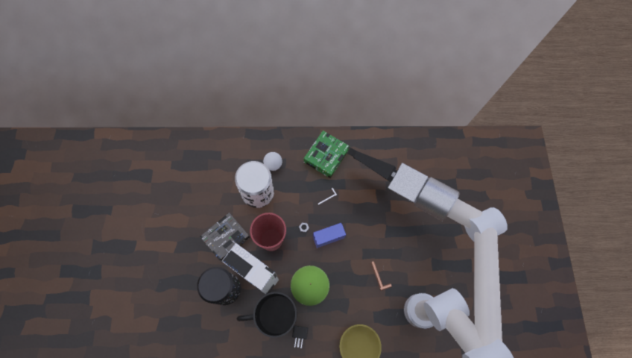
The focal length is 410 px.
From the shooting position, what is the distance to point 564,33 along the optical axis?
2149 mm

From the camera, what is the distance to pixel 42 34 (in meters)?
0.978

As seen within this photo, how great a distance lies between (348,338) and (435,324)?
0.683 feet

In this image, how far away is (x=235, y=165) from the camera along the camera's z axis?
0.962 m

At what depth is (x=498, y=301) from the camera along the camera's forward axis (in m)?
0.678

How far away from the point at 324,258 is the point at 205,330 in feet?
0.944

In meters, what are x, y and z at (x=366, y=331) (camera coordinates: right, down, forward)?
(0.104, 0.315, 0.846)

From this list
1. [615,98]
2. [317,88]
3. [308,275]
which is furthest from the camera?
[615,98]

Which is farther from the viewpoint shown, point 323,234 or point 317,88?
point 317,88

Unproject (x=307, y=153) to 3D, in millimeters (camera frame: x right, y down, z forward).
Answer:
(-20, -60, 950)

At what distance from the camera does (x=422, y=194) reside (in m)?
0.801

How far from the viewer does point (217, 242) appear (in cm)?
87.4

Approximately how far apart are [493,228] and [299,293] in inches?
15.42

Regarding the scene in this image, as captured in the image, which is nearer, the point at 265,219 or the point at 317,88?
the point at 265,219

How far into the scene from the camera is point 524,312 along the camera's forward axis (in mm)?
881

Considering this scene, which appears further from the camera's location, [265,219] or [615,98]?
[615,98]

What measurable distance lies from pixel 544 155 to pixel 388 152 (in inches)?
15.11

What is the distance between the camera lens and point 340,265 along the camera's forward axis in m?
0.897

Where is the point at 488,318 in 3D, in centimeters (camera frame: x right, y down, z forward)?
(27.6, 22.3, 65.6)

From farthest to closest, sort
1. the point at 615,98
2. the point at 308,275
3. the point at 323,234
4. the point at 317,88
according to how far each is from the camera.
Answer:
the point at 615,98
the point at 317,88
the point at 323,234
the point at 308,275

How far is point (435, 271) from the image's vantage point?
0.902 m

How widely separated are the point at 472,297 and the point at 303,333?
0.372 m

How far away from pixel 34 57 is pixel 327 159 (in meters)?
0.811
